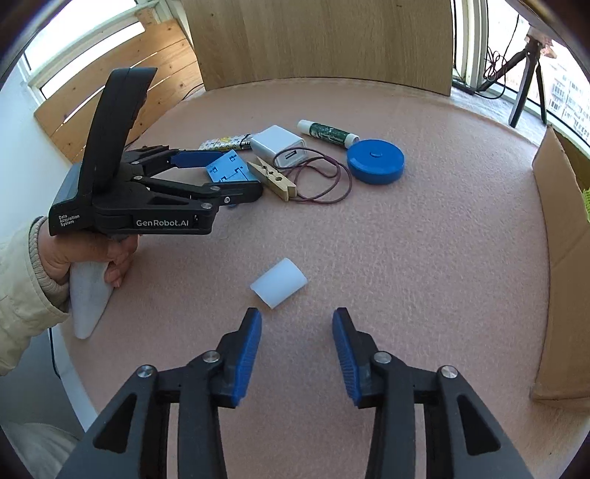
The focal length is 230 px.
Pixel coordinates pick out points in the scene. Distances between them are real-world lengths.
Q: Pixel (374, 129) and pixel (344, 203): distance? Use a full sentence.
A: A straight line from pixel (374, 129) to pixel (344, 203) would be 114 mm long.
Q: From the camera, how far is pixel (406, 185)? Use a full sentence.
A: The camera depth at pixel (406, 185) is 162 mm.
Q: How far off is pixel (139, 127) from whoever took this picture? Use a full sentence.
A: Measured from the camera, pixel (139, 127) is 397 mm away.
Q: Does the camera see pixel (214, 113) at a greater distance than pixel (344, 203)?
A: yes
